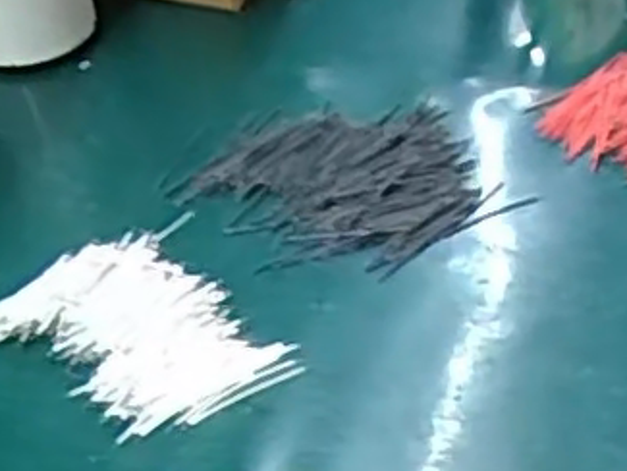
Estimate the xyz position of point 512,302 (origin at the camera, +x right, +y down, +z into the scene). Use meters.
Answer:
(0.073, 0.025, 0.399)

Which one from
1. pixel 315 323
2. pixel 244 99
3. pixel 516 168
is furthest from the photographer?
pixel 244 99

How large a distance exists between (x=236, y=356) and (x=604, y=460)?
13.4cm

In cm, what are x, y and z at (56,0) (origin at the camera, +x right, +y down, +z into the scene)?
(-12.0, -11.2, 55.3)

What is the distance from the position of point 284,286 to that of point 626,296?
128 mm

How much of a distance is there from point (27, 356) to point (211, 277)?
6.9 cm

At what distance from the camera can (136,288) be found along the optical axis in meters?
0.421

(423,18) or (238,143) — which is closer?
(238,143)

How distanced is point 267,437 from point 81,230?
0.444ft

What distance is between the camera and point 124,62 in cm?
53.2

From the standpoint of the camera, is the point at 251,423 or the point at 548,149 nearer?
the point at 251,423

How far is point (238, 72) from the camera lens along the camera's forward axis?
515mm

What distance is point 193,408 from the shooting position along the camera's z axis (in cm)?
38.2

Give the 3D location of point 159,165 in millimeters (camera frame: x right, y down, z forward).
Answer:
(-64, -30, 481)

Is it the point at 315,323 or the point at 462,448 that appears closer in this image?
the point at 462,448

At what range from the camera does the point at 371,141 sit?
46.6 cm

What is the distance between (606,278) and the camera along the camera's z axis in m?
0.402

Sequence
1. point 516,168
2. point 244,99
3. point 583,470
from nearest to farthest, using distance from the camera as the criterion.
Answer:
point 583,470, point 516,168, point 244,99

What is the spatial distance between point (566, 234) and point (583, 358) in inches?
2.43

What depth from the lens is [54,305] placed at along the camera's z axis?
0.417 meters

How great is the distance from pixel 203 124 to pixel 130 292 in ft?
0.333

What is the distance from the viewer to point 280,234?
1.441ft

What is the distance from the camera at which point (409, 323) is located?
0.400 m
